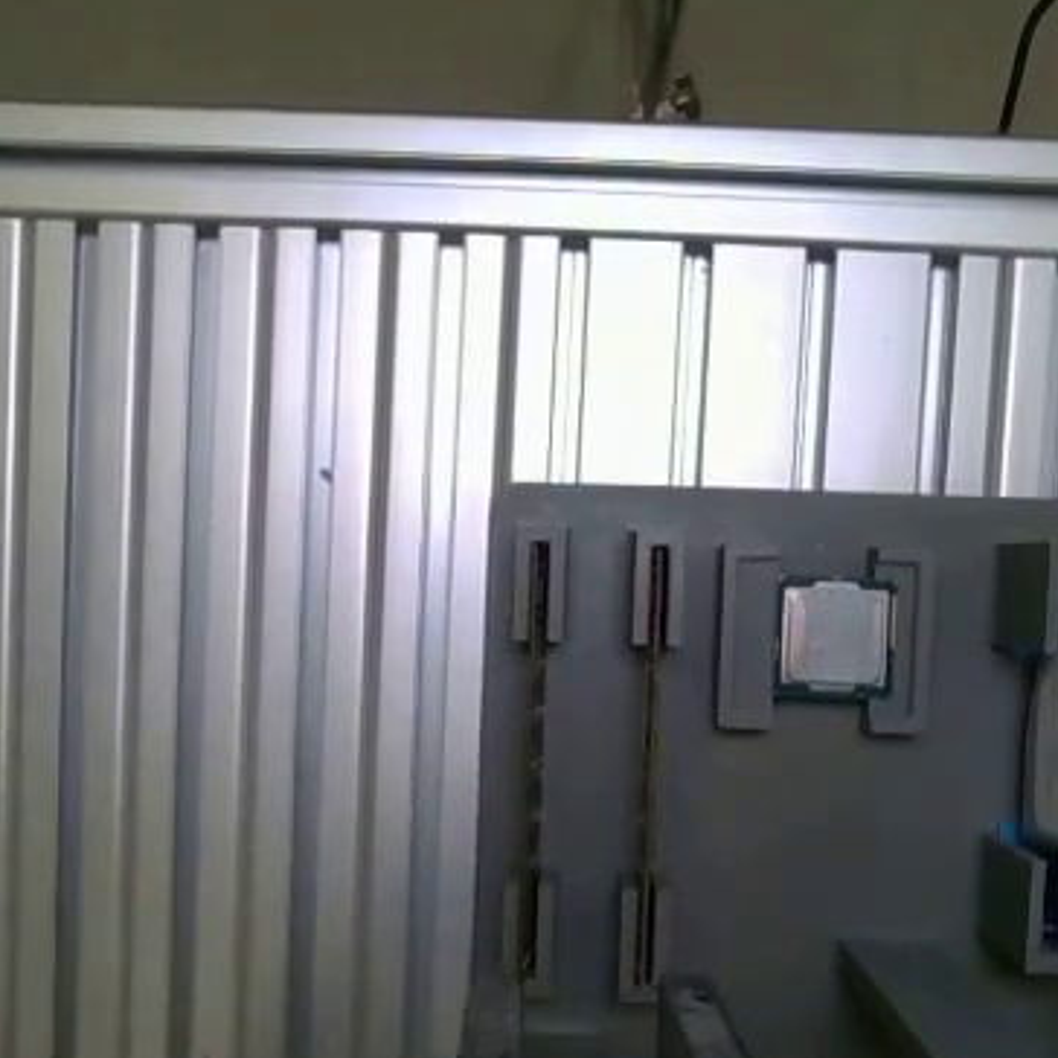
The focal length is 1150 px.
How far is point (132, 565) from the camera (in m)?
0.378
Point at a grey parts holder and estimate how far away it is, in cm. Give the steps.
Location: (809, 838)
Edges: (483, 780), (1015, 803)
Apparent span = √((1015 − 483)² + (803 − 780)²) = 532 px
Real span ≈ 17.0 cm
Distance = focal length × real span / apparent span = 1150 × 17.0 / 532 = 36.7 cm
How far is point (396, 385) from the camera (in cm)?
37.1
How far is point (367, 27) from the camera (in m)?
1.022
